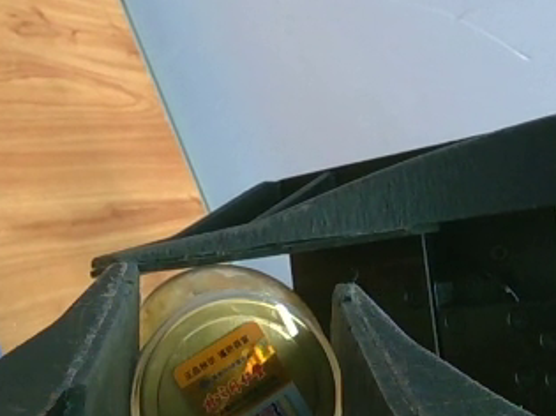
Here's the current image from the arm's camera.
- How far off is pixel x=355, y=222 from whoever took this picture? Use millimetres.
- Pixel x=355, y=222 appears at a camera distance of 169 millimetres.
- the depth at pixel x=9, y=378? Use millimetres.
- The camera depth at pixel x=9, y=378 is 89 millimetres.
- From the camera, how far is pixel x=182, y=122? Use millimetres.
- Looking through the camera, pixel x=182, y=122 is about 800 millimetres away.
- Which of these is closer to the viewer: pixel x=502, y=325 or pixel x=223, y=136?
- Of pixel x=502, y=325 and pixel x=223, y=136, the one in front from the camera's view is pixel x=502, y=325.
